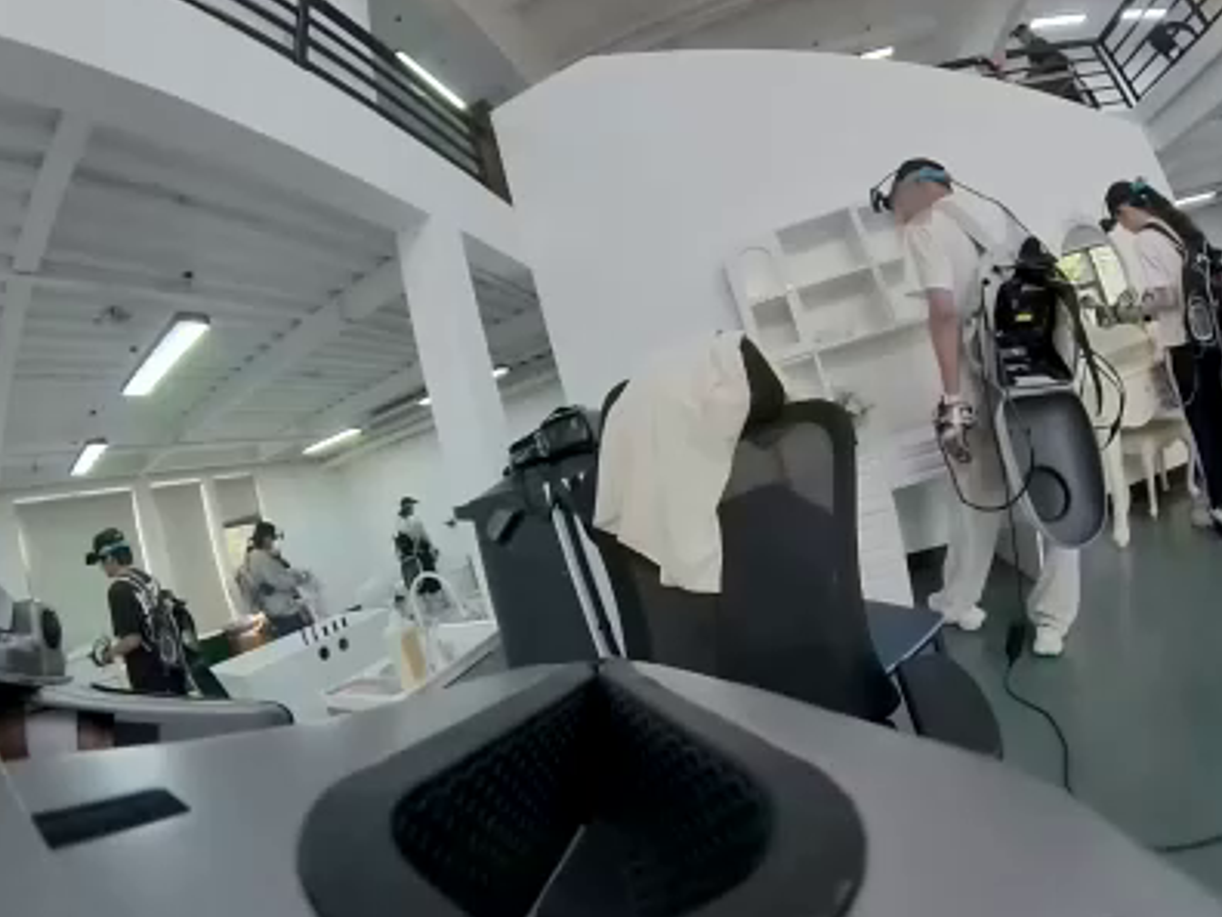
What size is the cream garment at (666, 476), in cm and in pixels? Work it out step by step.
True span ~ 39.7 cm
Edge pixels: (653, 560), (688, 343)
Apparent span = sqrt((688 - 653)**2 + (560 - 343)**2) = 220 px
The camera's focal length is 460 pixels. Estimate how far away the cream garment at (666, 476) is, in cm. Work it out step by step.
Depth = focal length * true span / apparent span = 460 * 39.7 / 220 = 83.0 cm
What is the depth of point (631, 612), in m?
0.846
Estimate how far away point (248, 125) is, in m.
1.149
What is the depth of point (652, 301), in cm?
254.6
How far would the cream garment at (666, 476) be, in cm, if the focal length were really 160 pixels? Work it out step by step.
Depth = focal length * true span / apparent span = 160 * 39.7 / 220 = 28.9 cm
